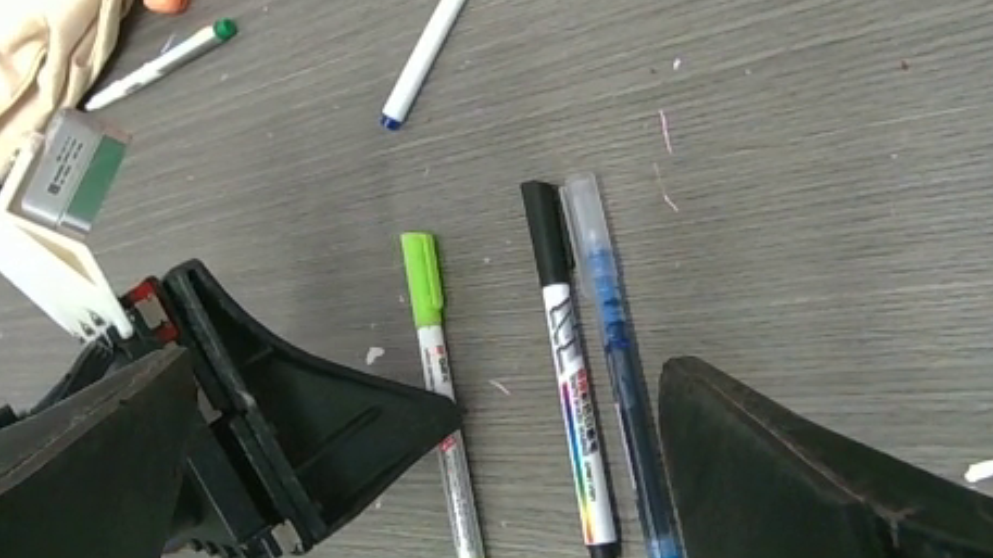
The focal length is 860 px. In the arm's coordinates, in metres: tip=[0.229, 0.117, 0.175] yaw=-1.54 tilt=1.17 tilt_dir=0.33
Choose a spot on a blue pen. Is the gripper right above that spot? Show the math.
Blue pen: pixel (581, 189)
Where the gripper would land: (724, 404)
Offset right in the image ≈ -0.045 m
Offset up in the image ≈ 0.080 m
Image right, in the arm's axes = (cos(yaw), sin(yaw)) = (cos(-1.54), sin(-1.54)) = (0.031, -1.000)
Image up, in the arm's axes = (-sin(yaw), cos(yaw)) = (1.000, 0.031)
Move = offset right × image right + offset up × image up = -0.045 × (0.031, -1.000) + 0.080 × (1.000, 0.031) = (0.079, 0.047) m
Goal = tip + move = (0.229, 0.117) + (0.079, 0.047) = (0.308, 0.164) m
Distance to move = √(0.079² + 0.047²) = 0.092 m
Lined up (within 0.02 m)? 0.092 ≥ 0.02, so no
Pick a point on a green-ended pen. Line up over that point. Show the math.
Green-ended pen: pixel (420, 255)
Where the gripper would land: (724, 404)
Offset right in the image ≈ -0.116 m
Offset up in the image ≈ 0.065 m
Image right, in the arm's axes = (cos(yaw), sin(yaw)) = (cos(-1.54), sin(-1.54)) = (0.031, -1.000)
Image up, in the arm's axes = (-sin(yaw), cos(yaw)) = (1.000, 0.031)
Move = offset right × image right + offset up × image up = -0.116 × (0.031, -1.000) + 0.065 × (1.000, 0.031) = (0.061, 0.118) m
Goal = tip + move = (0.229, 0.117) + (0.061, 0.118) = (0.290, 0.235) m
Distance to move = √(0.061² + 0.118²) = 0.133 m
Lined up already (within 0.02 m)? 0.133 ≥ 0.02, so no
